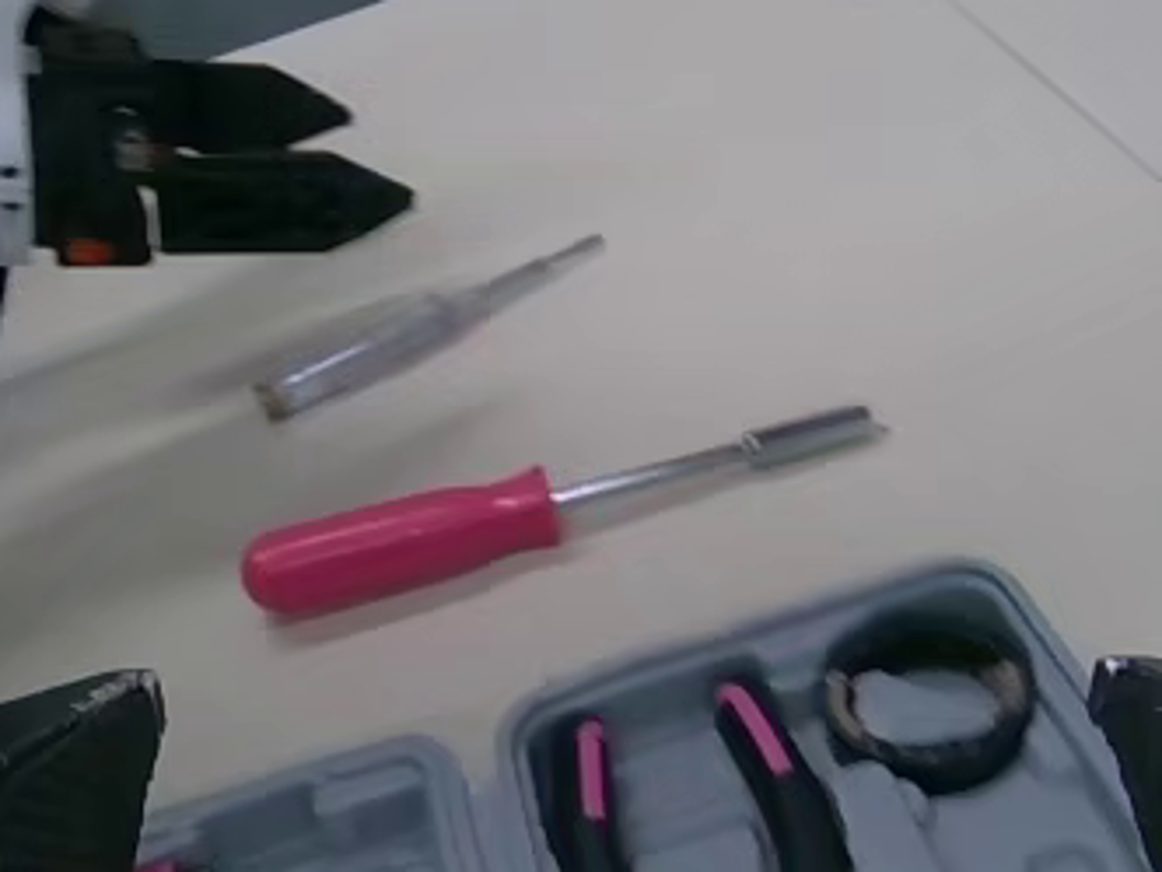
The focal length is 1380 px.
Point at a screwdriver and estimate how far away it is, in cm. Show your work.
Pixel: (369, 555)
Edge pixels: (247, 584), (878, 426)
Apparent size = √((878 - 247)² + (584 - 426)²) = 650 px
True size ≈ 17.3 cm
Distance from the camera = focal length · true size / apparent size = 1380 · 17.3 / 650 = 36.7 cm
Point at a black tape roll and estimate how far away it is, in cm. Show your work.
Pixel: (915, 642)
Edge pixels: (823, 680), (1028, 724)
Apparent size = √((1028 - 823)² + (724 - 680)²) = 210 px
True size ≈ 4.2 cm
Distance from the camera = focal length · true size / apparent size = 1380 · 4.2 / 210 = 27.6 cm
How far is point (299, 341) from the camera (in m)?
0.473
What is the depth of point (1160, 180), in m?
0.425
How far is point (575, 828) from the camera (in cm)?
28.0
